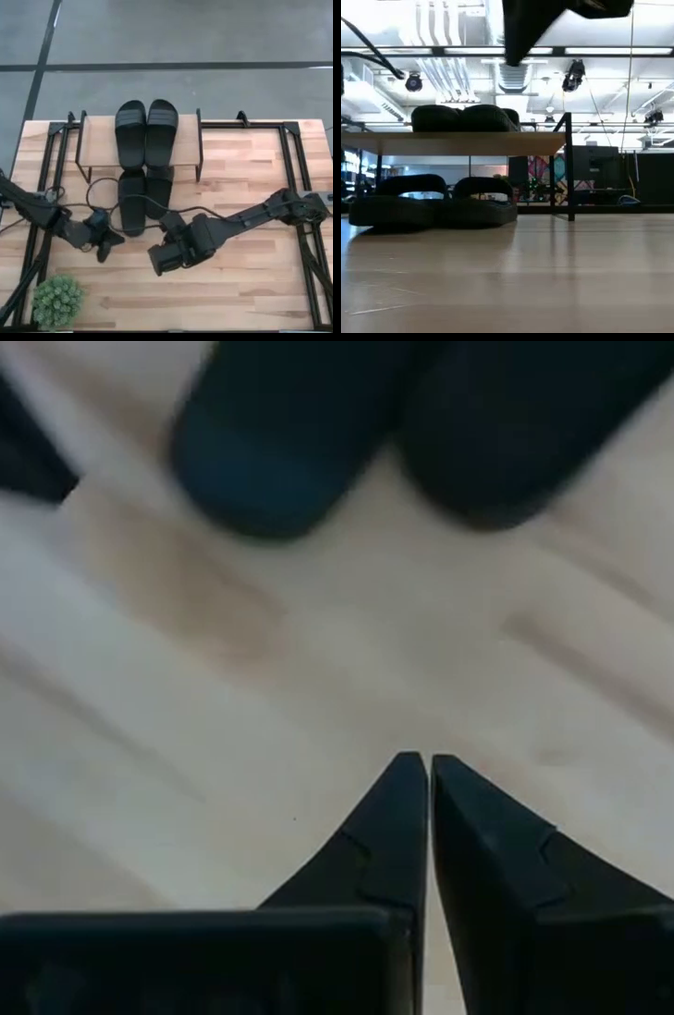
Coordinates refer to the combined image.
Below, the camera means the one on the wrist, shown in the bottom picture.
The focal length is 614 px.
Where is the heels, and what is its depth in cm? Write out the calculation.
Pixel: (347, 417)
Edge pixels: (171, 441), (607, 441)
Size in pixels = 607 - 171 = 436 px
Real size ~ 19.2 cm
Depth = focal length * real size / size in pixels = 614 * 19.2 / 436 = 27.0 cm
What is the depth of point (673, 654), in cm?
26.0
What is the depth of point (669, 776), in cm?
25.5
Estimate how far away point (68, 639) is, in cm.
27.8
